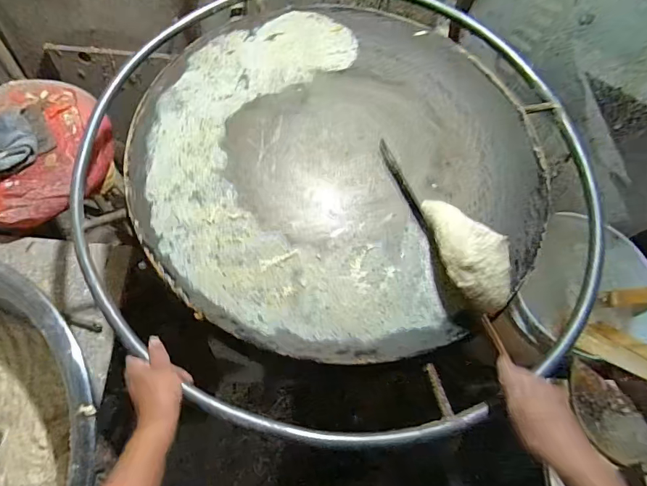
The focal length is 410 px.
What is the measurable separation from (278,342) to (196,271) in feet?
0.479

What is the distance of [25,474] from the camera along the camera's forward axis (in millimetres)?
544

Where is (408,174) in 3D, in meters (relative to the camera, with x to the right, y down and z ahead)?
(0.124, -0.104, 0.644)

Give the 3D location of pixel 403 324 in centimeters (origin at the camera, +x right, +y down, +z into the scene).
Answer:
(10.0, 10.6, 55.0)

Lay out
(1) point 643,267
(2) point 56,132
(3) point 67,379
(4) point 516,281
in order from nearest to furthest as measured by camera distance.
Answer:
(3) point 67,379
(4) point 516,281
(2) point 56,132
(1) point 643,267

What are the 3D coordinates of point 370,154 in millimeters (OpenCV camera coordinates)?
(68, -137, 650)

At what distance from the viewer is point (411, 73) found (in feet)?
2.433

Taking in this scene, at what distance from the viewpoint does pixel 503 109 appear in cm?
72.5

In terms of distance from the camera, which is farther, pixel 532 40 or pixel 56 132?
pixel 532 40

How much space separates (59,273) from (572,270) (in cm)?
97.8

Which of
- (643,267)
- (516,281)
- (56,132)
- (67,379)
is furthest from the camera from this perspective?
(643,267)

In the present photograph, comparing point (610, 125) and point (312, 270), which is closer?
point (312, 270)

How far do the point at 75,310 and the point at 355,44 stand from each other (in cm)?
68.5

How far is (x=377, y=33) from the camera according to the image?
2.530 feet

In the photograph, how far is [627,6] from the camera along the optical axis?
31.64 inches

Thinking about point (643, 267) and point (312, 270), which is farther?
point (643, 267)

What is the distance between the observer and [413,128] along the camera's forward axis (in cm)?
68.4

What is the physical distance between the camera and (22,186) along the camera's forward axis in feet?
2.271

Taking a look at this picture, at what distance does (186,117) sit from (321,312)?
1.240ft

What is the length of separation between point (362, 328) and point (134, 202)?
0.365m

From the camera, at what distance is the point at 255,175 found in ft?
2.003

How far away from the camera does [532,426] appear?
0.464 meters

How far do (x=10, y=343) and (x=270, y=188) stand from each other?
49.2 centimetres
